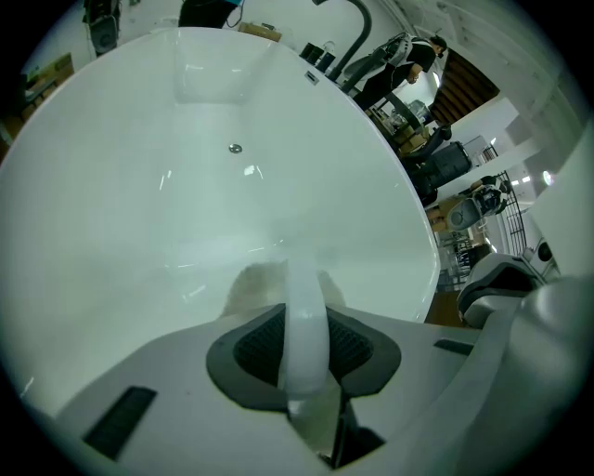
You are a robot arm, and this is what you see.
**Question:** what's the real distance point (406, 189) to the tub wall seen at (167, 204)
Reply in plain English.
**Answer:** It's about 69.2 cm.

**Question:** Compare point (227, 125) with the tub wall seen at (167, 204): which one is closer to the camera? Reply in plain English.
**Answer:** The tub wall seen at (167, 204), it seems.

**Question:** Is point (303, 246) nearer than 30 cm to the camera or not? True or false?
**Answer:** False.

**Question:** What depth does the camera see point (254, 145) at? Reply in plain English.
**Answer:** Close to 63.1 cm.

